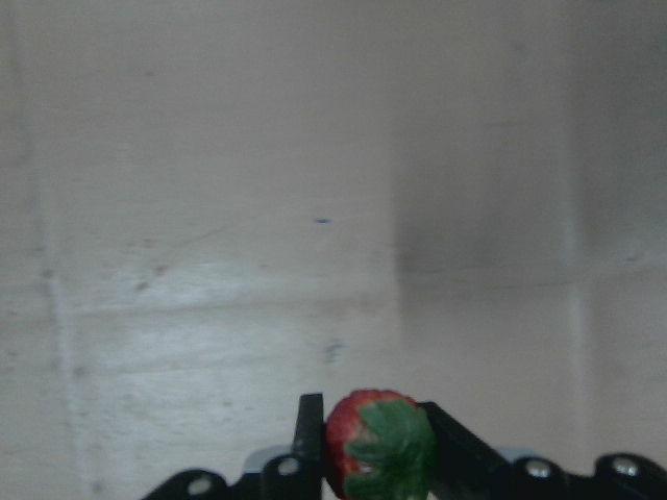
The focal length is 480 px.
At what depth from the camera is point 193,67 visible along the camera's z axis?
0.22 m

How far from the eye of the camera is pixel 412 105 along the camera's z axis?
0.722 ft

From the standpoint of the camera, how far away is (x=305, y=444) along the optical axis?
126 mm

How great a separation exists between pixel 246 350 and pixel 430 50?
16.4 centimetres

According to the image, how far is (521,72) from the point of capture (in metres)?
0.22

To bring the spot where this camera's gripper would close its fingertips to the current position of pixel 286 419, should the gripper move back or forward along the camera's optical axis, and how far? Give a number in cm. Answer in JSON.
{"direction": "forward", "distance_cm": 7.5}

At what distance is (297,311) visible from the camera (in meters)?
0.23

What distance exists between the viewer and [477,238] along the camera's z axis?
0.22 metres

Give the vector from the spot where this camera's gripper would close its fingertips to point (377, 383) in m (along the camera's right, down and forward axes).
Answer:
(0.008, 0.006, 0.072)

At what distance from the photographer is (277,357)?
0.23 meters

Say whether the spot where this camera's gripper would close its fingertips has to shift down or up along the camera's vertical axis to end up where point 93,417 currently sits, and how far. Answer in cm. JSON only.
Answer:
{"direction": "down", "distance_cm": 2.4}

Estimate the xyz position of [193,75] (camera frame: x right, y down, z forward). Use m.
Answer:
(-0.065, -0.081, 0.223)

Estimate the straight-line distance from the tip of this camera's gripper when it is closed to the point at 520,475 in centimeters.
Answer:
6.3

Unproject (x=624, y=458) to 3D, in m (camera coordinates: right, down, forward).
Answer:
(0.064, 0.046, 0.107)

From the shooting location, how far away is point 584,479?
10.3 cm

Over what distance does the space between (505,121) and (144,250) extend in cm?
17.9

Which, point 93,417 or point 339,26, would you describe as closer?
point 339,26

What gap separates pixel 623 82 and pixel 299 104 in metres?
0.15

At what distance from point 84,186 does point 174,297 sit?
6.7 centimetres

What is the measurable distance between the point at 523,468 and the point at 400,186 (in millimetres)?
141

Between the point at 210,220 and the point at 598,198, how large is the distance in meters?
0.18

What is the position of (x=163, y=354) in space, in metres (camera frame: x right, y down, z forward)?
(-0.084, 0.050, 0.235)

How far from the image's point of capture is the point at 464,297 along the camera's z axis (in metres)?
0.23
